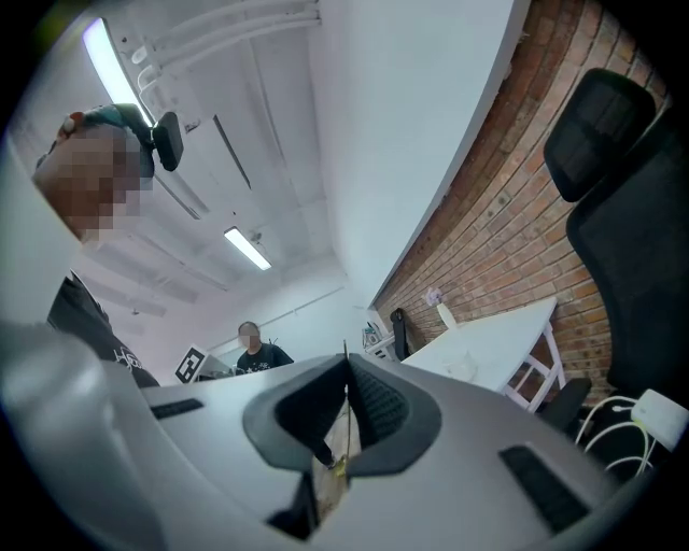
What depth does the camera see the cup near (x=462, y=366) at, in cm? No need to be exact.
42 centimeters.
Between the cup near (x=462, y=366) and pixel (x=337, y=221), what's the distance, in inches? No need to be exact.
97 inches.
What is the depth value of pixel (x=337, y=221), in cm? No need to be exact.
252 centimeters.
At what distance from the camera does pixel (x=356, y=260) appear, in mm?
2481 millimeters.
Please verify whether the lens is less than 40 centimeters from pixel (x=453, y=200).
No.
